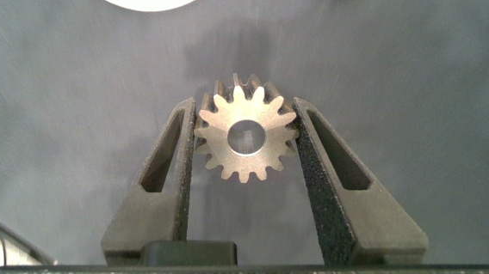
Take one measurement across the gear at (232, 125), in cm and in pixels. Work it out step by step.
Actual size ≈ 3.9 cm
Edge pixels: (197, 121), (297, 135)
Size in the image = √((297 − 197)² + (135 − 121)²) = 101 px
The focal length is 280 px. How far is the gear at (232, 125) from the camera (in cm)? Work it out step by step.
Depth = focal length × actual size ÷ size in the image = 280 × 3.9 ÷ 101 = 10.8 cm
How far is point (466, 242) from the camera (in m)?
0.227
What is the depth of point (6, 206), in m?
0.245
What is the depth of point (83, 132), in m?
0.224
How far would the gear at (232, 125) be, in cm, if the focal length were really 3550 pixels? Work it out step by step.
Depth = focal length × actual size ÷ size in the image = 3550 × 3.9 ÷ 101 = 137.1 cm
